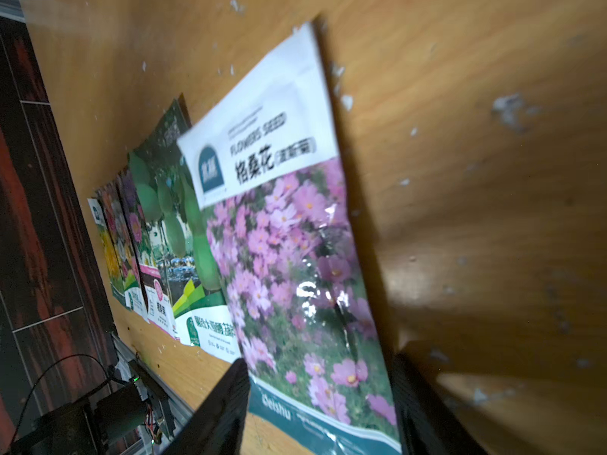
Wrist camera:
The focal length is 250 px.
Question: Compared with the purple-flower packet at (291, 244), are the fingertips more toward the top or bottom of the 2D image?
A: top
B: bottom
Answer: B

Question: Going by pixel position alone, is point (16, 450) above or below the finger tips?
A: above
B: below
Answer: B

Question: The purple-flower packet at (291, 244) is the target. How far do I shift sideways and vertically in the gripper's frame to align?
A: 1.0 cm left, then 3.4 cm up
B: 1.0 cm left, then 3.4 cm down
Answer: A

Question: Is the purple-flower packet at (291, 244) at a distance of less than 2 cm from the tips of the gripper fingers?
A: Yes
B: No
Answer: B

